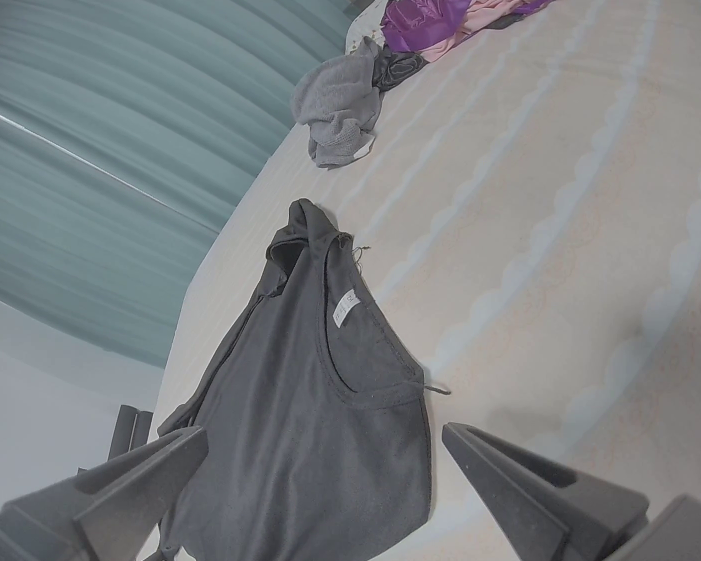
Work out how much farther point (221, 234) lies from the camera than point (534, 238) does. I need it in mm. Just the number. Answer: 1044
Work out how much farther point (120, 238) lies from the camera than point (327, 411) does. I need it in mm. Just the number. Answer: 1126
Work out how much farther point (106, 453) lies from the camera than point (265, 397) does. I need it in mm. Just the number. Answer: 1002
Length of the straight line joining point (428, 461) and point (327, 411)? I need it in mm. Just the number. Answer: 90
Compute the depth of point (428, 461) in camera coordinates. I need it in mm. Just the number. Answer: 119
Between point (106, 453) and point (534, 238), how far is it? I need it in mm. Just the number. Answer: 2716
